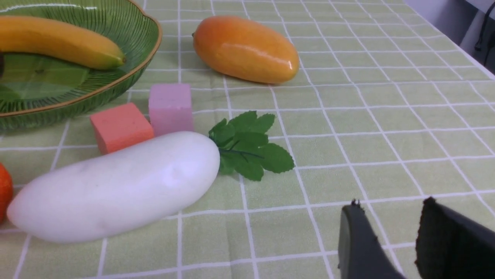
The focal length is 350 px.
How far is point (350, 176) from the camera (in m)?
0.295
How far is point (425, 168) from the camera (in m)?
0.309
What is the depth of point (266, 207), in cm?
26.4
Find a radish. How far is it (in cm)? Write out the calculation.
Pixel: (116, 186)
Opposite edges: (104, 155), (127, 230)
Span in pixels = √((127 − 104)² + (230 − 155)²) = 78 px
Physical span ≈ 4.8 cm
Distance from the camera = focal length × physical span ÷ span in pixels = 350 × 4.8 ÷ 78 = 21.5 cm
